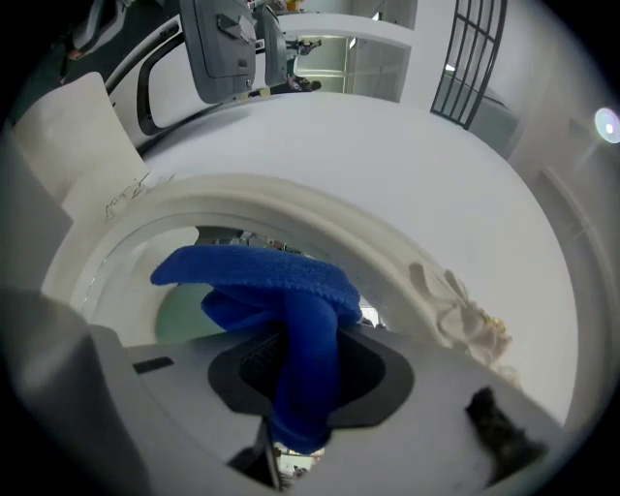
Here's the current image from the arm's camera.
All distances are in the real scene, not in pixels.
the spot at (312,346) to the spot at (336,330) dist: 17 mm
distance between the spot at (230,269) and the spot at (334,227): 84 mm
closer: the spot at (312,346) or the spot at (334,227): the spot at (312,346)
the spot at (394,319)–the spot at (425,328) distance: 24 mm
